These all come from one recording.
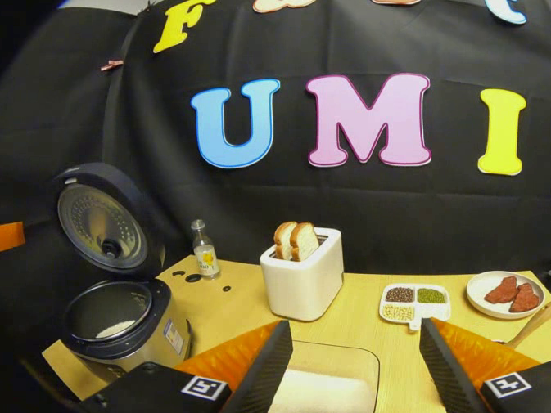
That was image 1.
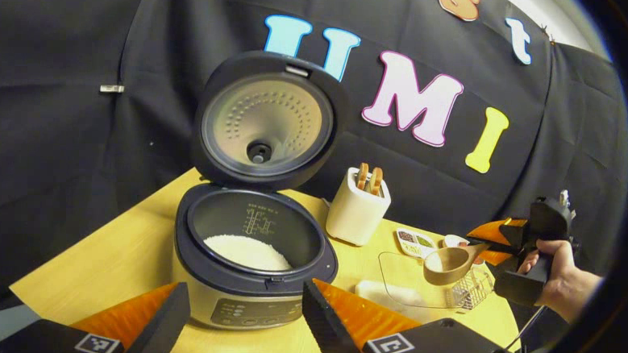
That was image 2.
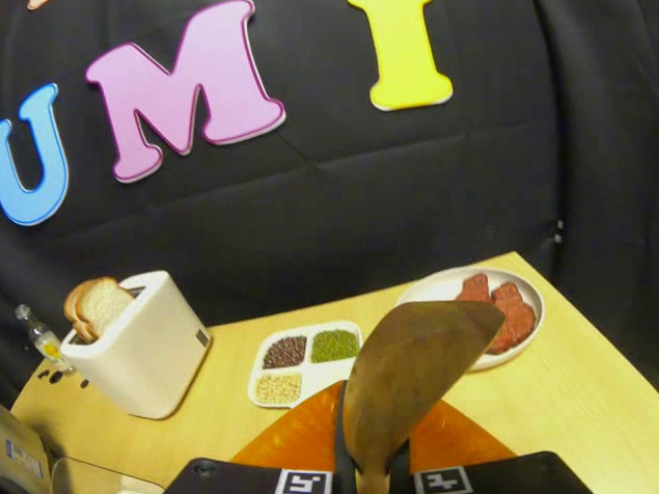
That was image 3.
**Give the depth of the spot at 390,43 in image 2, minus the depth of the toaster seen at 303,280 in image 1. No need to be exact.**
32 cm

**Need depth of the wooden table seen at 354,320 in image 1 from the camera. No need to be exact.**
51 cm

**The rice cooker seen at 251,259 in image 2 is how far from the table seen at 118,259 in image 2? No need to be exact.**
24 cm

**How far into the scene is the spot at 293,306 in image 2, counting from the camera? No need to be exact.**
28 cm

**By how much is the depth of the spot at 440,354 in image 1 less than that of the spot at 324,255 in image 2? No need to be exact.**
27 cm

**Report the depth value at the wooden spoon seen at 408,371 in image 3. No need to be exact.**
9 cm

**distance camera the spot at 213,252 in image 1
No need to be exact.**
78 cm

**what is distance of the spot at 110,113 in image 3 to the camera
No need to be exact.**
54 cm

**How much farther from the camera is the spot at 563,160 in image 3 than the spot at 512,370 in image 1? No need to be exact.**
62 cm

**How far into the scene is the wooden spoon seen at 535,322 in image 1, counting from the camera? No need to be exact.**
17 cm

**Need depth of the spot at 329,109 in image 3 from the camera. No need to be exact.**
58 cm

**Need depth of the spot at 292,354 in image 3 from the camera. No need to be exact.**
47 cm

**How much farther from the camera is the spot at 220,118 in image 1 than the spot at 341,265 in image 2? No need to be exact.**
30 cm

